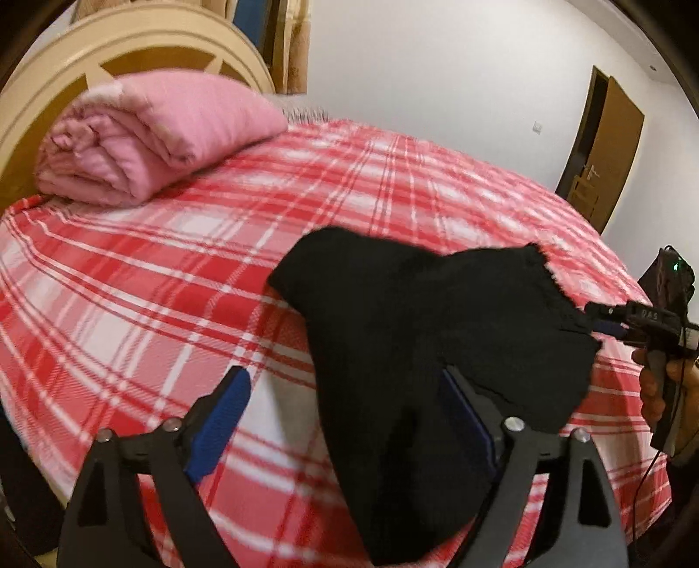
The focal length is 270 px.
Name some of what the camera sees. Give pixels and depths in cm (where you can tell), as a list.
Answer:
- rolled pink blanket (145, 136): 24.0 cm
- red plaid bed (132, 314): 17.3 cm
- brown door (607, 143)
- round cream headboard (132, 48)
- black pants (415, 333): 16.2 cm

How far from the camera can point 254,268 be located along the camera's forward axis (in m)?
0.231

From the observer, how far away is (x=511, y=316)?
0.192 m

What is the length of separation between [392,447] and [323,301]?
9.3 centimetres

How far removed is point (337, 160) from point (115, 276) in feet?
1.574

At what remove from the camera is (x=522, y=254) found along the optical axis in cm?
24.7

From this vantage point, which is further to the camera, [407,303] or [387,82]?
[387,82]

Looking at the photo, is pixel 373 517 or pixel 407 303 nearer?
pixel 373 517

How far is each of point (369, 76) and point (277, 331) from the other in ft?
7.015

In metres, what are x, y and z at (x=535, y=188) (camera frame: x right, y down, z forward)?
(0.980, -0.554, 1.003)

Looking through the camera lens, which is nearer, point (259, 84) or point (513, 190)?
point (513, 190)

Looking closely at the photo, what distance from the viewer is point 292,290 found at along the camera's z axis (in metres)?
0.175

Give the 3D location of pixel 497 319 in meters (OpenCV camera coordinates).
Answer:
(0.125, 0.017, 0.188)

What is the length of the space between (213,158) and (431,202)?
0.389 metres

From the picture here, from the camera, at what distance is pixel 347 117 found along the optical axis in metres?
1.738

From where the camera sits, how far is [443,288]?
19.3 centimetres

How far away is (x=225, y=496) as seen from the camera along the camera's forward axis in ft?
0.360

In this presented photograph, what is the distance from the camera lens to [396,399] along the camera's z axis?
0.131m
